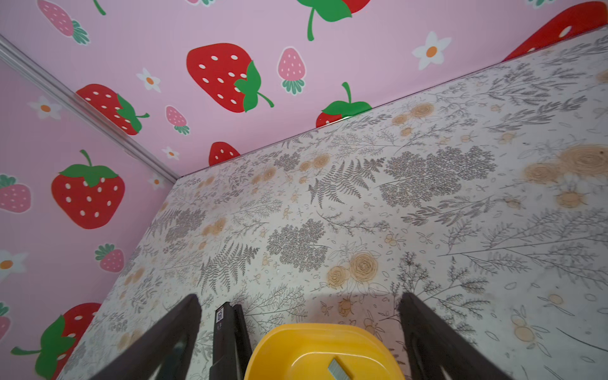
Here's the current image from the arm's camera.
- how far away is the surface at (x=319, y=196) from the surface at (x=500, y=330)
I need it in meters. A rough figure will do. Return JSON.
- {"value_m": 0.28}
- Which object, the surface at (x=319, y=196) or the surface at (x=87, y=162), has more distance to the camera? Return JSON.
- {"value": "surface at (x=87, y=162)"}
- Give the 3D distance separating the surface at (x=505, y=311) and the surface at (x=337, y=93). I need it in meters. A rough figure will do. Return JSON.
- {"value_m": 0.46}
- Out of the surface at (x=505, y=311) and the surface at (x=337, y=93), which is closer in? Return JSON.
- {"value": "surface at (x=505, y=311)"}
